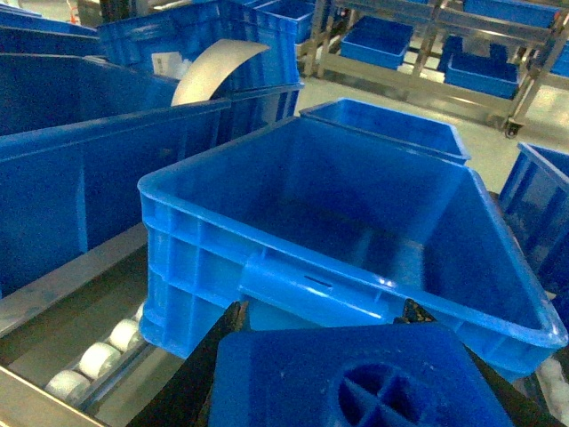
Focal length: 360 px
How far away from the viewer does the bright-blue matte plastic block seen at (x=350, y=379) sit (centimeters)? 5.9 cm or so.
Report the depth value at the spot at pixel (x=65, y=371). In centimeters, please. The spot at pixel (x=65, y=371) sits about 30.5 cm away.
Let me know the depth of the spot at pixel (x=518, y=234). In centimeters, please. I'd estimate 76.2 cm.
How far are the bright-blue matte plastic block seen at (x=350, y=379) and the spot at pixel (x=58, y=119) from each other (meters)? Just about 0.823 m.
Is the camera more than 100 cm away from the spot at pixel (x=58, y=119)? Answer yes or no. No.
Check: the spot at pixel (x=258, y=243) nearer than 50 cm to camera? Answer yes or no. Yes.
